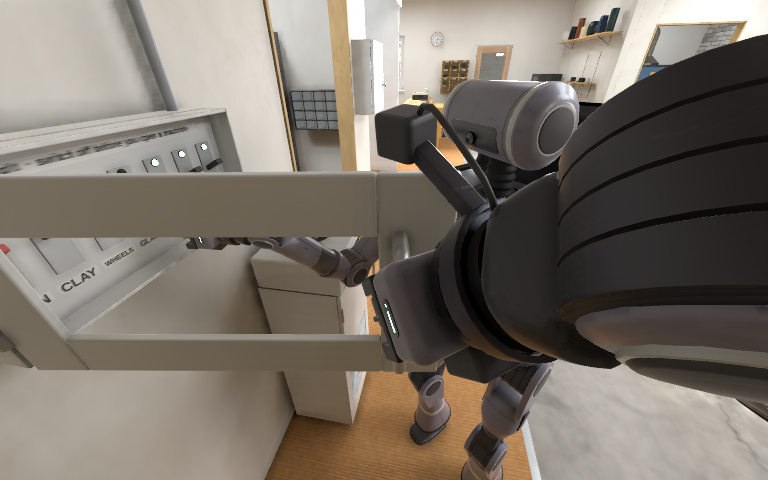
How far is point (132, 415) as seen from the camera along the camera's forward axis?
25.20 inches

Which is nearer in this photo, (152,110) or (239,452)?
(152,110)

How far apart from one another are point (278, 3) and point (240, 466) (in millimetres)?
2878

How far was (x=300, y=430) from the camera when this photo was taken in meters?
1.409

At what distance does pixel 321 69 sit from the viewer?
2.338m

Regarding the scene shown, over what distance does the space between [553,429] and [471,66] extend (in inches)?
301.67

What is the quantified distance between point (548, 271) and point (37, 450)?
829 mm

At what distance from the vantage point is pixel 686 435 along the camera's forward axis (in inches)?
54.01

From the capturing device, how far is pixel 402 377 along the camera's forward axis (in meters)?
1.645

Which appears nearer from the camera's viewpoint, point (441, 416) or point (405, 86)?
point (441, 416)

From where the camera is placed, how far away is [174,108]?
0.636 meters

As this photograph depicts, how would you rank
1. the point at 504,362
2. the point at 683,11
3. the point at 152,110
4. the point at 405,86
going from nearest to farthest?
the point at 504,362, the point at 152,110, the point at 683,11, the point at 405,86

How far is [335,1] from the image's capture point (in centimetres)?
172.6

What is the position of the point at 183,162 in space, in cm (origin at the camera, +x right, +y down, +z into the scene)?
(-44.6, -17.2, 63.2)

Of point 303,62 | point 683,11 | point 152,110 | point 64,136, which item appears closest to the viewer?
point 64,136

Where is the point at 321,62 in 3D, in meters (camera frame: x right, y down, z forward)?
(-0.509, -1.445, 2.312)

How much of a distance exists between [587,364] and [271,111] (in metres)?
1.215

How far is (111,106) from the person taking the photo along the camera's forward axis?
1.804 feet

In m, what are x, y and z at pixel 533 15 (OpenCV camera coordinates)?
(3.287, -4.935, 6.245)

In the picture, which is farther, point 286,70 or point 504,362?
point 286,70

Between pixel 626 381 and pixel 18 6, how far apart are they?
2532 mm

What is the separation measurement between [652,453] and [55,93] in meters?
2.319

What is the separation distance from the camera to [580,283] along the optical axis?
61 millimetres
